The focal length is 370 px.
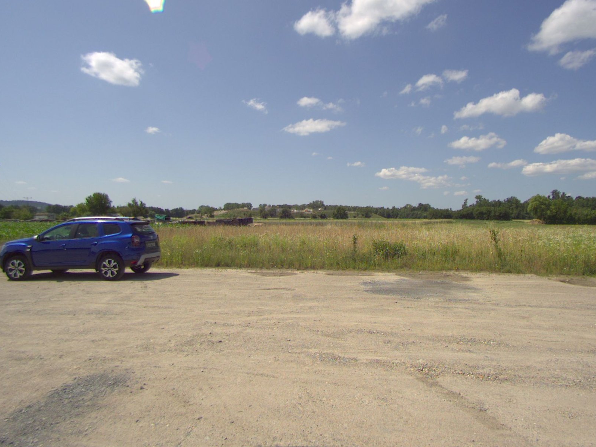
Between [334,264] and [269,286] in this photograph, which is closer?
[269,286]

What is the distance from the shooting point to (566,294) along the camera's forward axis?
314 inches

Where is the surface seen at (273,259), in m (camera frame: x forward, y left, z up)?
(13.16, 0.88, -1.25)

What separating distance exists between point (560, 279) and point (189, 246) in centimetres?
1186

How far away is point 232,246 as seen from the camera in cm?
1414

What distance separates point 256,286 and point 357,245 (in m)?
5.55

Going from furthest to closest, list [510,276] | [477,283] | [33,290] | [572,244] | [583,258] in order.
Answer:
[572,244]
[583,258]
[510,276]
[477,283]
[33,290]

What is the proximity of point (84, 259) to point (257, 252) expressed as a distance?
18.4 ft

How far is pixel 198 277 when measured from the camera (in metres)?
9.56

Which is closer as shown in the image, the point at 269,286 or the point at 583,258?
the point at 269,286

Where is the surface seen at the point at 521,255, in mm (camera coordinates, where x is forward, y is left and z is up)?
(12226, -7474, -1034)

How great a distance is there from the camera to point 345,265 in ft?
40.8

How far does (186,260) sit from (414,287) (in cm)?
798

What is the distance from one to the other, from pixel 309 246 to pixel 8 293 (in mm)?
8626

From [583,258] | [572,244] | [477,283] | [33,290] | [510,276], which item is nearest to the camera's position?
[33,290]

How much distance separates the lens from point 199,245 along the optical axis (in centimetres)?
1382

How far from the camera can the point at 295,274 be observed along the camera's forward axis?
10.4 metres

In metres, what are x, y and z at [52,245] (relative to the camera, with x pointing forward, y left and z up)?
(10.08, 6.73, -0.57)

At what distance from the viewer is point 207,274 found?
10.3 m

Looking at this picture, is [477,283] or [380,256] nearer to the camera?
[477,283]

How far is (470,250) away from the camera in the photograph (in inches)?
498

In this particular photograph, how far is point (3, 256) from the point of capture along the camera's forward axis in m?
10.2

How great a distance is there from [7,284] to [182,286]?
13.8ft
